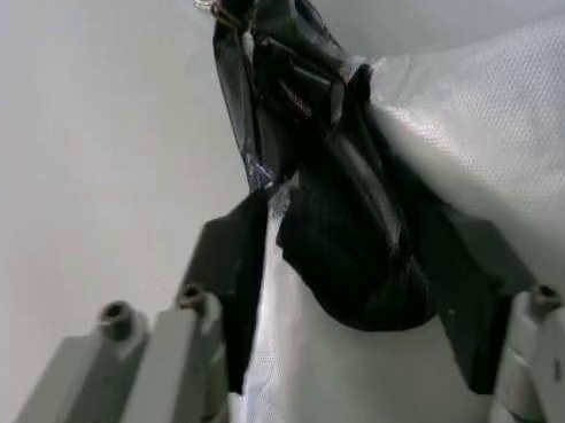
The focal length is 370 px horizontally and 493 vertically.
The surface at (x=136, y=127) has a depth from the camera of 22.0 centimeters.
From the lens, the surface at (x=75, y=67) is about 23.8 centimeters away.
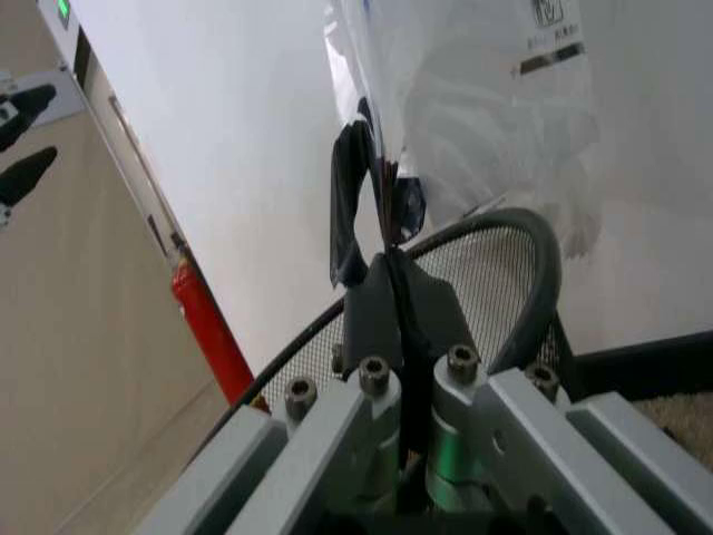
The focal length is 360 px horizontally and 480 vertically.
The surface at (x=585, y=273) has a depth from the camera of 39.7 centimeters.
From the lens, the surface at (x=679, y=55) is about 29.8 centimeters away.
